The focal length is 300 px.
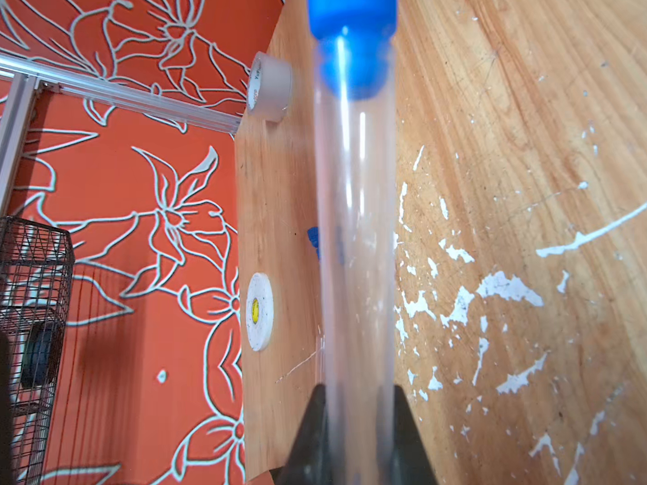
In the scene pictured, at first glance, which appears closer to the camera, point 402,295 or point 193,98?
point 402,295

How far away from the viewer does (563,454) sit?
134 millimetres

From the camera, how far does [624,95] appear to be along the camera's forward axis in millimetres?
114

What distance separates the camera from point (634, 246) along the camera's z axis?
11.1 centimetres

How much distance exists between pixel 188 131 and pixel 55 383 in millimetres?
577

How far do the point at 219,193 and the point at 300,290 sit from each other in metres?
0.500

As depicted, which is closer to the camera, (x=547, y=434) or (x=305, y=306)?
(x=547, y=434)

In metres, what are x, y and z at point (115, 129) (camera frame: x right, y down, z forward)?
(-0.471, -0.246, 0.772)

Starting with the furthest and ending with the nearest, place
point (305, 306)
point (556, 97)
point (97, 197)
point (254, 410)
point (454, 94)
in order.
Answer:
point (97, 197) > point (254, 410) > point (305, 306) > point (454, 94) > point (556, 97)

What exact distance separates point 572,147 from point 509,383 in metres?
0.121

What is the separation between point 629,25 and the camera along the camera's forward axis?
11.3 cm

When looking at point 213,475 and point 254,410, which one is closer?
point 254,410

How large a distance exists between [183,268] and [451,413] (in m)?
0.652

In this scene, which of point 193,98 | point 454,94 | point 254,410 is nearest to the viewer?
point 454,94

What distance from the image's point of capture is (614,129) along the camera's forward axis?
11.7cm

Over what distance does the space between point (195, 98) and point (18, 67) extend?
314 millimetres

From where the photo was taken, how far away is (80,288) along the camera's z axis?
0.631m

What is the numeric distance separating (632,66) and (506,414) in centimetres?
17.1

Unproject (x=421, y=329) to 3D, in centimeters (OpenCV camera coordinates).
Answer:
(7.3, 5.9, 21.8)

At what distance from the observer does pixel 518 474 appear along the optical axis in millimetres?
153

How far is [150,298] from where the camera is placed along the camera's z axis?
0.672 m

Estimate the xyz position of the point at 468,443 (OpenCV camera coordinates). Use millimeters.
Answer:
(90, 116, 181)

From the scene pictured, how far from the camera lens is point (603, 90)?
0.397ft
